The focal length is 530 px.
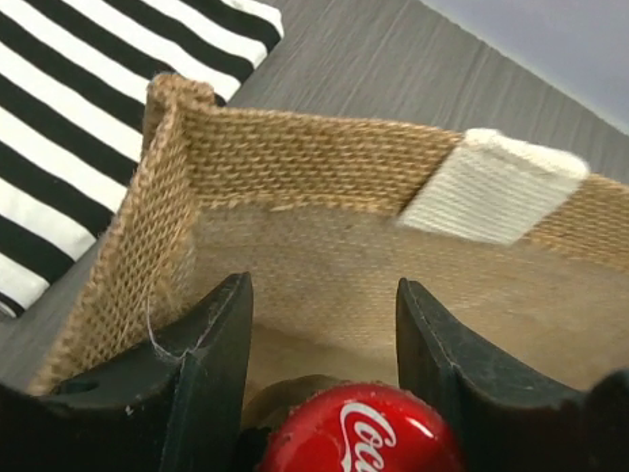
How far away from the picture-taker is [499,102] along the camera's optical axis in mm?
477

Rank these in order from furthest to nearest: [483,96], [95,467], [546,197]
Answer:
[483,96] > [546,197] > [95,467]

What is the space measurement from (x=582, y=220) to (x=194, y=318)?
4.38 inches

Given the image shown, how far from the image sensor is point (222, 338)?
0.358ft

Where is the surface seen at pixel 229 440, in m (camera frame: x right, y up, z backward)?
(-0.019, -0.045, -0.118)

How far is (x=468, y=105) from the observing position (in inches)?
18.32

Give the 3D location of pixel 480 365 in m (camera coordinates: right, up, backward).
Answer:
(0.027, -0.021, -0.086)

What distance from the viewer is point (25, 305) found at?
299 mm

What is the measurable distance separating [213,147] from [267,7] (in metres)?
0.335

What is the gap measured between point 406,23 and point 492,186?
39.2cm

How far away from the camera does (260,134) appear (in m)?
0.120

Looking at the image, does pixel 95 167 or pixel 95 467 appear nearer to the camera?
pixel 95 467

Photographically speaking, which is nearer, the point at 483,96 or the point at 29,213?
the point at 29,213

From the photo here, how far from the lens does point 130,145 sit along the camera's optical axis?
1.171 ft

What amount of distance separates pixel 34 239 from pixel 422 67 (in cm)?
33.9

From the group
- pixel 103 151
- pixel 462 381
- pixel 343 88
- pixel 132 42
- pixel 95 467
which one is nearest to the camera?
pixel 95 467

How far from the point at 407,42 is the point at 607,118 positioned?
0.847ft

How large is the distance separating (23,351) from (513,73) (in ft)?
1.507

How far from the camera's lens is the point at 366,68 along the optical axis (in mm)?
449

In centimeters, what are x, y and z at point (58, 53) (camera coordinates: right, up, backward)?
(-17.7, 12.6, -36.8)

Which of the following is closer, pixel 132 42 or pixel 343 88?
pixel 132 42

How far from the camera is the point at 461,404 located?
0.245 feet

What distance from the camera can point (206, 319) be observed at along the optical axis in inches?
4.32
